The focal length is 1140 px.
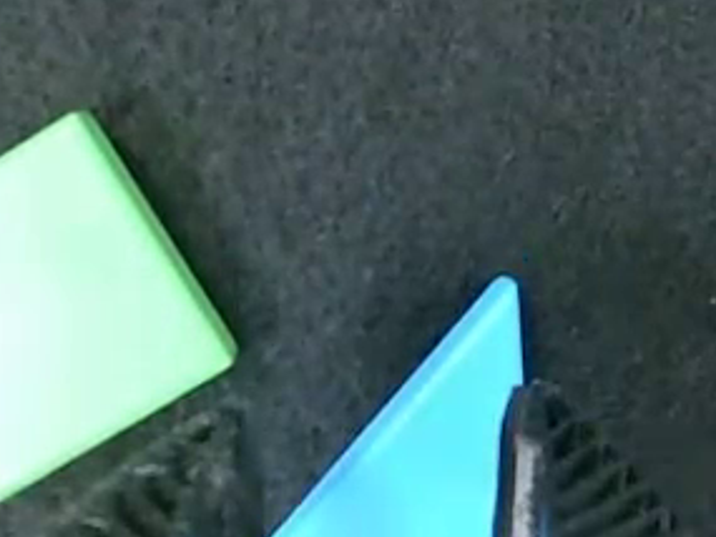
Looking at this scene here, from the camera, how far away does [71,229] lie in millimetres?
133

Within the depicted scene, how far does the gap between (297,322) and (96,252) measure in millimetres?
27

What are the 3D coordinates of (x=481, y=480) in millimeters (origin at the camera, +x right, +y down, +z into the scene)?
(15, 26, 139)

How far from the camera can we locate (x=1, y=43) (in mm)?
139

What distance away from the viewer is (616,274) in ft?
0.48

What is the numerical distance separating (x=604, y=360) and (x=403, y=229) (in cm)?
3.1

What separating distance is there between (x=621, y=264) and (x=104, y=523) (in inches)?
2.88

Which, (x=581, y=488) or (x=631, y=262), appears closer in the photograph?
(x=581, y=488)

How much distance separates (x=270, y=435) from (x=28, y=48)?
5.7 cm

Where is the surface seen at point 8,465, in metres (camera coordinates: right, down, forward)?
(-0.042, 0.024, 0.137)

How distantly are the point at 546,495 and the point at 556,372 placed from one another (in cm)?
3.7

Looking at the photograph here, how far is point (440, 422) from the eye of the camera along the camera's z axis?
13.8cm

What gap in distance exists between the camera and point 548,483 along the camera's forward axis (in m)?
0.11

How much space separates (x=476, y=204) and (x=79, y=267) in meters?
0.05

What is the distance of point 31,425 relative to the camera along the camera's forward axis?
0.14 m

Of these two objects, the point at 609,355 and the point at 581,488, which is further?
the point at 609,355

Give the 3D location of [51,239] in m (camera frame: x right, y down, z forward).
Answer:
(-0.036, -0.003, 0.133)

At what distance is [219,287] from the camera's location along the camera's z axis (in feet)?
0.47

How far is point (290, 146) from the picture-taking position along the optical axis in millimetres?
142

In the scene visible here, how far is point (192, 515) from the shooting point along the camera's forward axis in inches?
4.28
